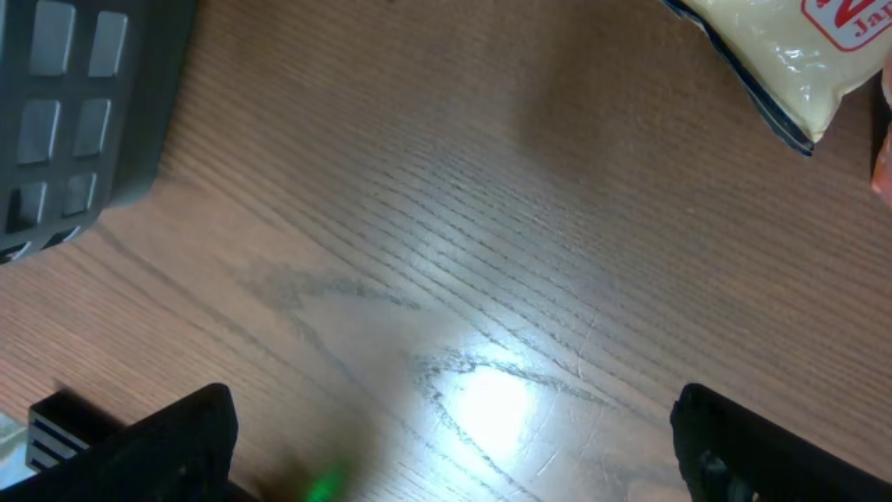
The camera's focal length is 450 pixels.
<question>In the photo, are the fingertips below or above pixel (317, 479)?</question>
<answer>Above</answer>
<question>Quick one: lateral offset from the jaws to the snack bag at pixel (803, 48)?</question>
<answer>104 millimetres to the right</answer>
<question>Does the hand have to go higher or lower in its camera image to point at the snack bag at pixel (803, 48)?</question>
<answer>Up</answer>
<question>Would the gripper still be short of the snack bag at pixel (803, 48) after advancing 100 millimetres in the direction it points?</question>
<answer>No</answer>
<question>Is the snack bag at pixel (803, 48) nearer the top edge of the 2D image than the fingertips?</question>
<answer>Yes</answer>
